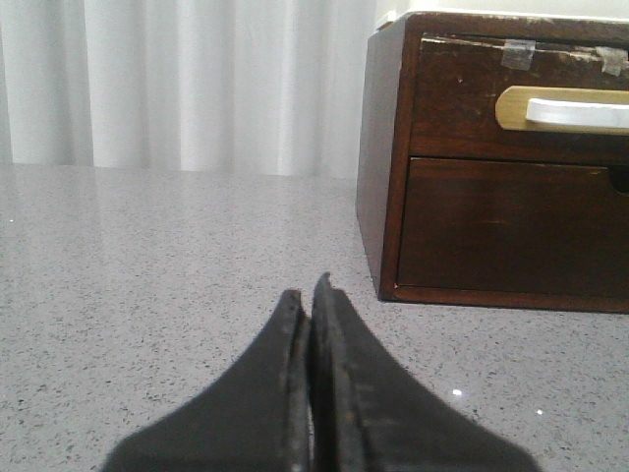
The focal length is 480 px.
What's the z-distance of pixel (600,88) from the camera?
32.4 cm
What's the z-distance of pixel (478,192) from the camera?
34.5 cm
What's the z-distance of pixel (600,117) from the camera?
29.9 cm
